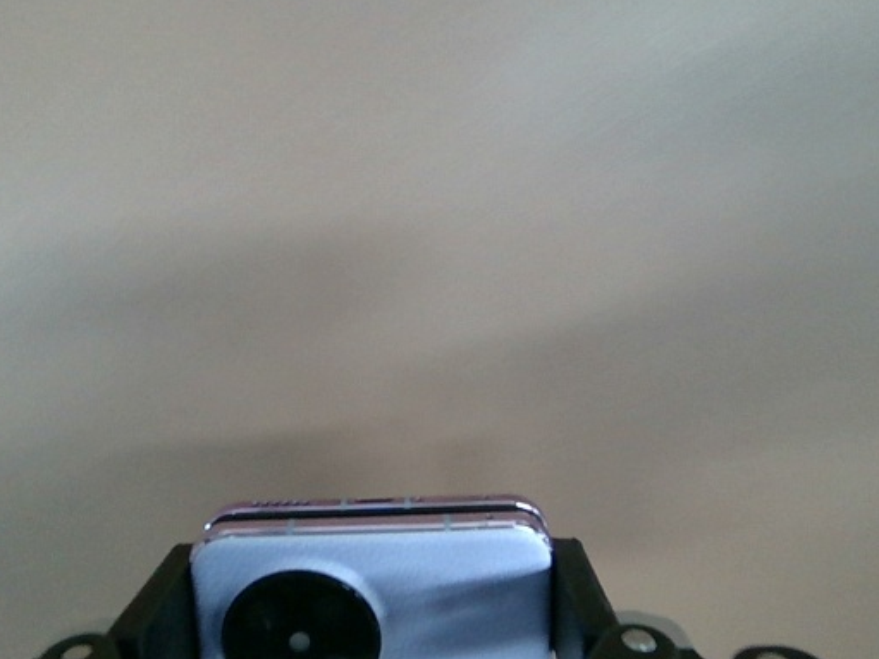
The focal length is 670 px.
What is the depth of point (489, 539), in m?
0.14
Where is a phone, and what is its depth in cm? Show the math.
Position in the image: (367, 611)
Opposite edges: (198, 611), (549, 611)
Span in pixels = 549 − 198 = 351 px
Physical span ≈ 7.2 cm
Distance from the camera = focal length × physical span / span in pixels = 670 × 7.2 / 351 = 13.7 cm
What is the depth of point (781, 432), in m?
0.26
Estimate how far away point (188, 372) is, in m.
0.25
